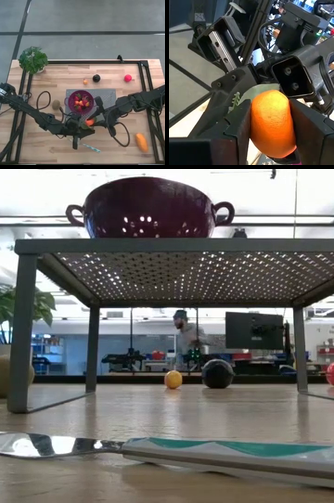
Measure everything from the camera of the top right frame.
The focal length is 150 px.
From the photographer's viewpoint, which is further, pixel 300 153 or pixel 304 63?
pixel 304 63

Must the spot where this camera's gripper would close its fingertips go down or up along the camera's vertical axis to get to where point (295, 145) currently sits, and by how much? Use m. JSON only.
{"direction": "down", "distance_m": 0.021}

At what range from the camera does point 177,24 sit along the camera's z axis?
2.460m

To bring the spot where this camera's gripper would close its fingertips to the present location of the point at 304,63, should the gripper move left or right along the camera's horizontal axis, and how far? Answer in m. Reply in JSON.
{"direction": "right", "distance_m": 0.036}

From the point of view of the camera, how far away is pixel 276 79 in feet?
0.553

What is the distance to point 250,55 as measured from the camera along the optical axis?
0.596 metres

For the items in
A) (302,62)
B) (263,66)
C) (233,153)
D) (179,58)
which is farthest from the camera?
(179,58)

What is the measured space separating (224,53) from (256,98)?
0.310 feet

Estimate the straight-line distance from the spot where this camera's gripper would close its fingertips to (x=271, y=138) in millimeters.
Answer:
27

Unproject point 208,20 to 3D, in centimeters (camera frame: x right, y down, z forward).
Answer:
(-80.6, -116.1, 281.8)

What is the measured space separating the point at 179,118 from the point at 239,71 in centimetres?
35.7

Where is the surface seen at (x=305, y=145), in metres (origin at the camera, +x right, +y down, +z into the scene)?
(0.028, 0.033, 0.077)

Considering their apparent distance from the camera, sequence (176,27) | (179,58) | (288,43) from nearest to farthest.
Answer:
(288,43) < (179,58) < (176,27)

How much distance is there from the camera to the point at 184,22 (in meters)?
2.556

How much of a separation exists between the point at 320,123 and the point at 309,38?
6.36 inches

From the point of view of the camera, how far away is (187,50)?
2230mm

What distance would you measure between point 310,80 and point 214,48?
11.8cm

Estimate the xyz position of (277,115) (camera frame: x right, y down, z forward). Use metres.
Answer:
(0.015, 0.020, 0.088)

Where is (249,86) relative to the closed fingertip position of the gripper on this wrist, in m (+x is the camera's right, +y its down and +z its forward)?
(-0.017, -0.014, 0.046)

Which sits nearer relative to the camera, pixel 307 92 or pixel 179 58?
pixel 307 92

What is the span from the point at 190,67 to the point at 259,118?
2.057 metres

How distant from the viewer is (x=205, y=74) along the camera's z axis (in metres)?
1.971

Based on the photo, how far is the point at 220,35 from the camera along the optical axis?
174mm

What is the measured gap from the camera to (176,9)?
7.538 feet

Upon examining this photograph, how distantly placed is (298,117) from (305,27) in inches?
6.01

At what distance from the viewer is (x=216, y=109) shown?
0.475 feet

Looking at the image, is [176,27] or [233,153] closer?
[233,153]
